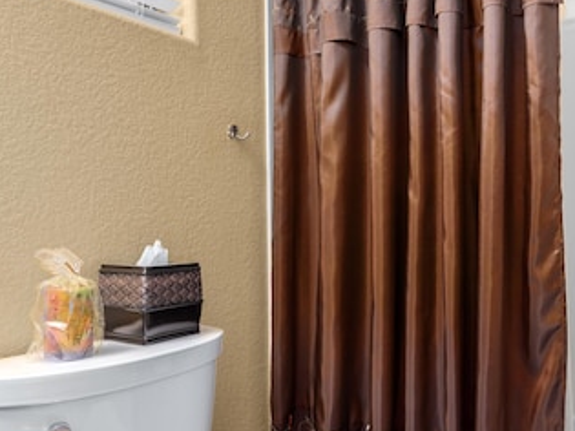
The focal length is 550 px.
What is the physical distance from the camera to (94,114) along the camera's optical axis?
1.20m

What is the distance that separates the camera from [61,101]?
45.5 inches

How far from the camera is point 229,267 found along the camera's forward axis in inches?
57.0

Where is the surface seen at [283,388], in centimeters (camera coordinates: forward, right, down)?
(145, 0, 45)

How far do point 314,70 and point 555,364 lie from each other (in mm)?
894

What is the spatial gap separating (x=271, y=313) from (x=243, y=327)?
0.09m

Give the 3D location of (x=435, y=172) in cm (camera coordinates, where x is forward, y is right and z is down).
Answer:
(120, 33, -10)

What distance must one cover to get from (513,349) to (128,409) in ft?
2.43

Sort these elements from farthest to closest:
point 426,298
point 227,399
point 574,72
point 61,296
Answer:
1. point 574,72
2. point 227,399
3. point 426,298
4. point 61,296

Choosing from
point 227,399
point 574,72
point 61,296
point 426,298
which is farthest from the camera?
point 574,72

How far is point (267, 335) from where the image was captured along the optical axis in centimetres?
154

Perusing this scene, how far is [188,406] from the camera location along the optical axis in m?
1.10

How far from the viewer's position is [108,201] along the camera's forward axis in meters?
1.22

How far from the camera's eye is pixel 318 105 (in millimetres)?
1375

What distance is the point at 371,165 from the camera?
1.27 meters

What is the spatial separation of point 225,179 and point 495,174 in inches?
27.0

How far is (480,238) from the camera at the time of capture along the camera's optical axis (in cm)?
108

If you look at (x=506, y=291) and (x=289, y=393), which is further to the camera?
(x=289, y=393)

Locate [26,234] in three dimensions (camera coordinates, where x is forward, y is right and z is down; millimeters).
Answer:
(1102, -478, 37)

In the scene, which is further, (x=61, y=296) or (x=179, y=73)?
(x=179, y=73)

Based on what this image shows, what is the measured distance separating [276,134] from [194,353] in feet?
2.09

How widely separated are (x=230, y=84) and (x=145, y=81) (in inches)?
9.8
